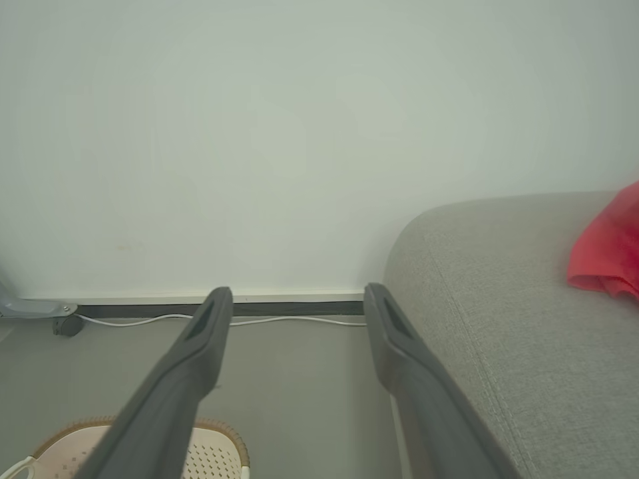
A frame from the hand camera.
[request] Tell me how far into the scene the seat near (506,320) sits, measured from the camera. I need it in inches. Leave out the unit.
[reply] 10.8
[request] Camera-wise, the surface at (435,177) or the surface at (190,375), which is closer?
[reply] surface at (190,375)
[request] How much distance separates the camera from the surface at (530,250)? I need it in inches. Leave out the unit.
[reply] 13.3
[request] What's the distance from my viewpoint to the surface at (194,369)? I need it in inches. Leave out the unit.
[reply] 3.0
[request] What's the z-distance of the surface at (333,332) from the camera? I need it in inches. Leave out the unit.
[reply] 28.7
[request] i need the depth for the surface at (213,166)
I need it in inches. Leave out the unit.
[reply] 23.4
